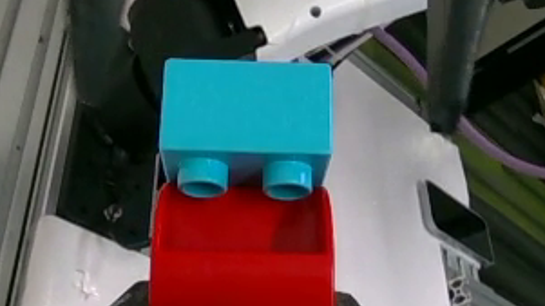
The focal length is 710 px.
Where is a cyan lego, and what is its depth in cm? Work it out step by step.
Pixel: (241, 124)
Endpoints: (160, 127), (332, 131)
Size in pixels = √((332 - 160)² + (131 - 127)²) = 172 px
Actual size ≈ 3.2 cm
Distance = focal length × actual size / size in pixels = 710 × 3.2 / 172 = 13.2 cm
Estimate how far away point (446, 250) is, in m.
0.888
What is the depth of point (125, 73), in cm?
49.2
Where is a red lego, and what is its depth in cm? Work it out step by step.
Pixel: (241, 259)
Endpoints: (151, 298), (334, 302)
Size in pixels = √((334 - 151)² + (302 - 298)²) = 183 px
Actual size ≈ 3.3 cm
Distance = focal length × actual size / size in pixels = 710 × 3.3 / 183 = 12.8 cm
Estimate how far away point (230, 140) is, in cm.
13.0
